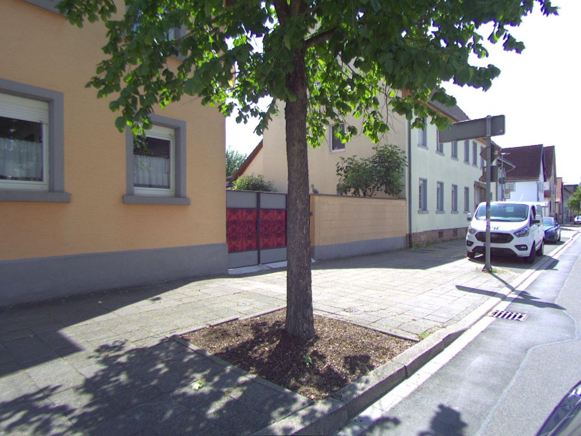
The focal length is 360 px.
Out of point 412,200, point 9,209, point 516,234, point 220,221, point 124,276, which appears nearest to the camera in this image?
point 9,209

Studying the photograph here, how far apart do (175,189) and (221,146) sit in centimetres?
146

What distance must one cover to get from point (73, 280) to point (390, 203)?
37.7 feet

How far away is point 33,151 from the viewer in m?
5.60

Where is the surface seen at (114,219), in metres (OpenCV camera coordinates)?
(-3.09, 0.02, 6.30)

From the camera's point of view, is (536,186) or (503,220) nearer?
(503,220)

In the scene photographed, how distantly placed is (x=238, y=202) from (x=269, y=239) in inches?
55.5

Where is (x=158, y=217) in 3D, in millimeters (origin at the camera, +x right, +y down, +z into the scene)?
(-2551, -10, 6937)

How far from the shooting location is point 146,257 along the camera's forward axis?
6705 millimetres

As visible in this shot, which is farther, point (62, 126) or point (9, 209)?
point (62, 126)

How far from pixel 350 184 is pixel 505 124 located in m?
6.09

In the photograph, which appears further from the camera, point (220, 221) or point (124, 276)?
point (220, 221)

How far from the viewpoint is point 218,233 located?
8.08 m

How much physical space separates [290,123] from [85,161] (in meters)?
3.90

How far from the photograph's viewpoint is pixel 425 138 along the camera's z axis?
57.0ft

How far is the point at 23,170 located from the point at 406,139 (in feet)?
44.7

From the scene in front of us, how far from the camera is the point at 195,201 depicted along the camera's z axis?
7.59 m

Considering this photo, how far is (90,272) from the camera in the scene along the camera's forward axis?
595 cm

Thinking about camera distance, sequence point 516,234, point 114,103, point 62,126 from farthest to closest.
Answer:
point 516,234 > point 62,126 > point 114,103

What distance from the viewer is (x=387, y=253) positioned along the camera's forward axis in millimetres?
12824

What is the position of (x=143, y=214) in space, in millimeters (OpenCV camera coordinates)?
(-2732, -57, 6712)

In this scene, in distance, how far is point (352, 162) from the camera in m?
15.2

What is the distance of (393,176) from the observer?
14010 mm
